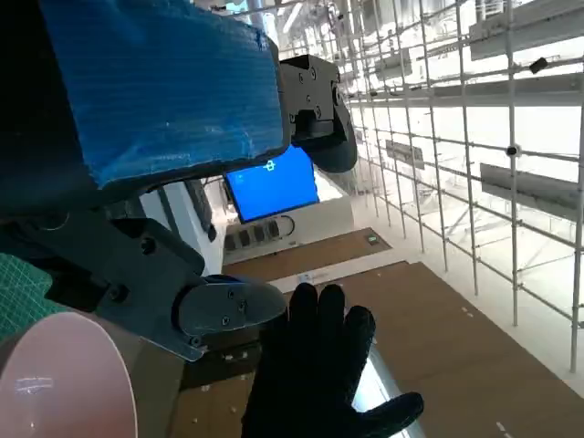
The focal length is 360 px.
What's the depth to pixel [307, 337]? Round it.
Approximately 29 centimeters.
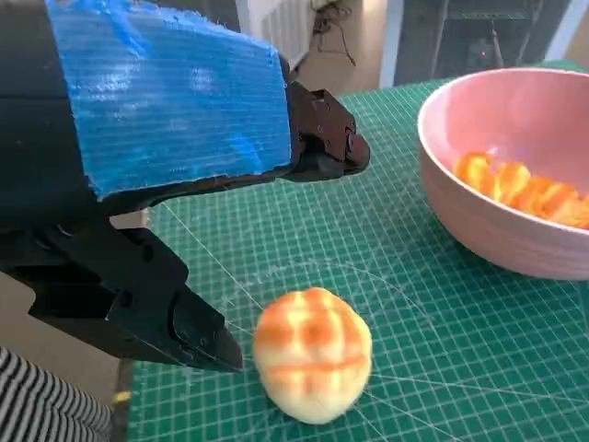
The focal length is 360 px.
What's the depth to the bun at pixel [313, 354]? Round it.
Approximately 19 centimeters.
